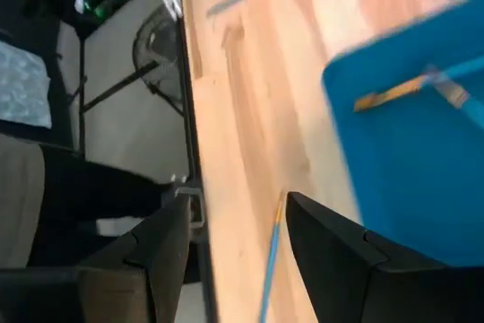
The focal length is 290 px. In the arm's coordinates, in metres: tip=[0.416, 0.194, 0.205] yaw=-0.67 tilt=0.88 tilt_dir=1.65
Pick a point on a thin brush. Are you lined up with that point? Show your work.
Thin brush: at (270, 274)
Where the gripper would land if lowered vertically: (371, 221)
Offset right in the image ≈ -0.105 m
Offset up in the image ≈ -0.055 m
Image right, in the arm's axes = (cos(yaw), sin(yaw)) = (cos(-0.67), sin(-0.67)) = (0.784, -0.621)
Image up, in the arm's axes = (-sin(yaw), cos(yaw)) = (0.621, 0.784)
Move = offset right × image right + offset up × image up = -0.105 × (0.784, -0.621) + (-0.055) × (0.621, 0.784) = (-0.116, 0.022) m
Target = tip + move = (0.416, 0.194) + (-0.116, 0.022) = (0.300, 0.216) m
Distance to move = √((-0.116)² + 0.022²) = 0.118 m
Lined up (within 0.02 m)? 0.118 ≥ 0.02, so no
